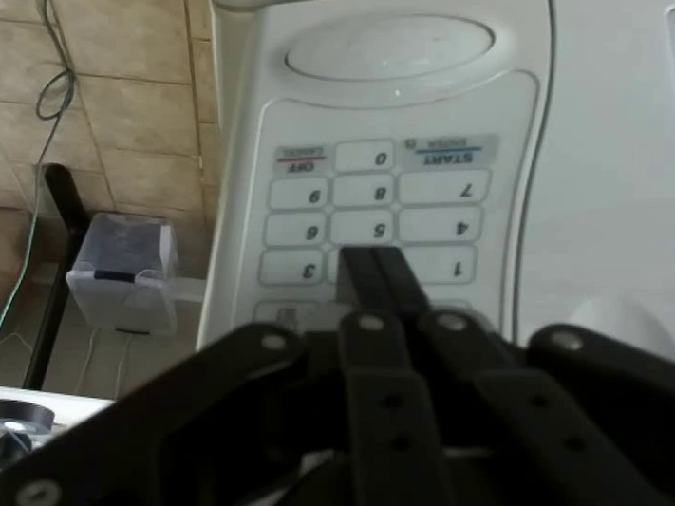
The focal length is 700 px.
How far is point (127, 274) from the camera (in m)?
2.297
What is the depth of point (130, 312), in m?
2.465
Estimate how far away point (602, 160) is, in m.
0.185
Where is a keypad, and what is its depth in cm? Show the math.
Location: (361, 228)
Endpoints: (267, 200), (482, 220)
Size in pixels = sqrt((482 - 267)^2 + (220 - 200)^2) = 216 px
Physical size ≈ 6.0 cm
Depth = focal length * physical size / size in pixels = 700 * 6.0 / 216 = 19.4 cm
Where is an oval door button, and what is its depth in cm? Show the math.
Location: (388, 47)
Endpoints: (286, 50), (491, 44)
Size in pixels = sqrt((491 - 286)^2 + (50 - 44)^2) = 205 px
Physical size ≈ 6.4 cm
Depth = focal length * physical size / size in pixels = 700 * 6.4 / 205 = 21.9 cm
